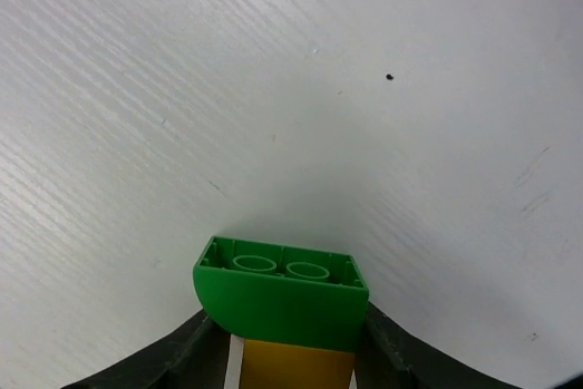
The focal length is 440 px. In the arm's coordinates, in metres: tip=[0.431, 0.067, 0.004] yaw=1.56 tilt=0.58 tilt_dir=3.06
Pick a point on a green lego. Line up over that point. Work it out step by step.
Green lego: at (278, 293)
Going straight down, the gripper lands at: (288, 308)
Offset right in the picture ≈ -0.003 m
Offset up in the picture ≈ 0.017 m
Picture right, in the arm's axes = (cos(yaw), sin(yaw)) = (cos(1.56), sin(1.56)) = (0.011, 1.000)
Picture up, in the arm's axes = (-sin(yaw), cos(yaw)) = (-1.000, 0.011)
Move = offset right × picture right + offset up × picture up = -0.003 × (0.011, 1.000) + 0.017 × (-1.000, 0.011) = (-0.017, -0.003) m
Target = tip + move = (0.431, 0.067) + (-0.017, -0.003) = (0.414, 0.064) m
Length of the move = √((-0.017)² + (-0.003)²) = 0.017 m
Already lined up (within 0.02 m)? 0.017 < 0.02, so yes
